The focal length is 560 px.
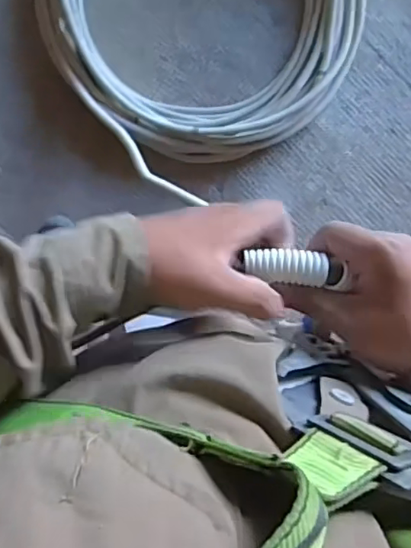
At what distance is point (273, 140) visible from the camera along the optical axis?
1418mm

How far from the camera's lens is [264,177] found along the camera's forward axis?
1.467m

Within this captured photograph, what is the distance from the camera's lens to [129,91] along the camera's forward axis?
1356 millimetres

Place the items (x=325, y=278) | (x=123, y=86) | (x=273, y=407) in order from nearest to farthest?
(x=273, y=407) → (x=325, y=278) → (x=123, y=86)

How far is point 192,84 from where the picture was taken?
1402 millimetres

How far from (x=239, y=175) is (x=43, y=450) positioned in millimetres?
1312

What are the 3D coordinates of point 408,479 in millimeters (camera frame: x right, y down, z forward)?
(89, 89, 267)

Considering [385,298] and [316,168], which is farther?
[316,168]

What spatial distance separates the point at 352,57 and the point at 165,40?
1.594ft

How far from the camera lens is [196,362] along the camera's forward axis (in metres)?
0.345

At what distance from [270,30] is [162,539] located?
1.400 metres

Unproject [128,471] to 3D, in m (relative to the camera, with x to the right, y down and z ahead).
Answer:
(-0.027, 0.066, 0.201)

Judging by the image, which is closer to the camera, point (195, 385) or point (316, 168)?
point (195, 385)

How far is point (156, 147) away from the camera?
4.442 feet

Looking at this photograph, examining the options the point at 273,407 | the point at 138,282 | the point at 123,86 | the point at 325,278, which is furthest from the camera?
the point at 123,86

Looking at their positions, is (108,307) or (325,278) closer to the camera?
(108,307)

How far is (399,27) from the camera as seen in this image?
1446mm

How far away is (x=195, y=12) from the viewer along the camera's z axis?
1.389 metres

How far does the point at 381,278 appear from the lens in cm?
38.3

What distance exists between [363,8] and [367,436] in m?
1.386

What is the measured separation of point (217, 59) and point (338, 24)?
31.6 cm

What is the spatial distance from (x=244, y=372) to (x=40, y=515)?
17.2 cm

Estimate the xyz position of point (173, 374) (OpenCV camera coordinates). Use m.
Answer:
(-0.019, 0.057, 0.337)
